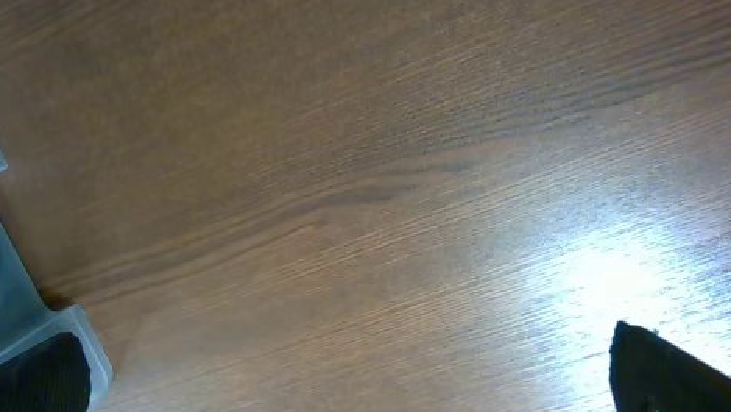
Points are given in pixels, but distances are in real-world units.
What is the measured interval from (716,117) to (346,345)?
10.56 inches

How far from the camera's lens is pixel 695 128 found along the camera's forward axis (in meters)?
0.32

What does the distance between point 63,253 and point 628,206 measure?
1.210 feet

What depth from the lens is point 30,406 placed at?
0.08m

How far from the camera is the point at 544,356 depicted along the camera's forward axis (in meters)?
0.35

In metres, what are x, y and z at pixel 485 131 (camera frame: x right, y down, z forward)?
(0.073, -0.046, 0.313)

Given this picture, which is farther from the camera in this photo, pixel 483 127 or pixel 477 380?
pixel 477 380

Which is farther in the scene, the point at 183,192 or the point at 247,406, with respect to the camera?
the point at 247,406

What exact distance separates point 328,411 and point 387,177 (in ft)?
0.56

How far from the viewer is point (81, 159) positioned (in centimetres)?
31.3

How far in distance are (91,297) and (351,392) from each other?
19.0 centimetres

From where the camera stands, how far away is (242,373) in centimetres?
35.2

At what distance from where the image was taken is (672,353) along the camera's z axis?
3.34 inches

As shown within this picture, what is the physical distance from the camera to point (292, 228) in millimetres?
327

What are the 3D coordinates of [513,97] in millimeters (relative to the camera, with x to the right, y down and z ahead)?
(89, -66, 309)

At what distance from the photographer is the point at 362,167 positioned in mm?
318

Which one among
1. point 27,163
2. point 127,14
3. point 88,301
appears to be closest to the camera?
point 127,14

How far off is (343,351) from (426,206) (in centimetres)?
11.4

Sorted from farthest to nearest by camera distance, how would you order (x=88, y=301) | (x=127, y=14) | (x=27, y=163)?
(x=88, y=301)
(x=27, y=163)
(x=127, y=14)

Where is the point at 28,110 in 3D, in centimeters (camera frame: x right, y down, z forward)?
(-21.6, -6.1, 30.5)

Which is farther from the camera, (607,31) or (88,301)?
(88,301)

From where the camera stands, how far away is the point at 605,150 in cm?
31.7

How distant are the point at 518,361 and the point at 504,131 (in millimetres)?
154
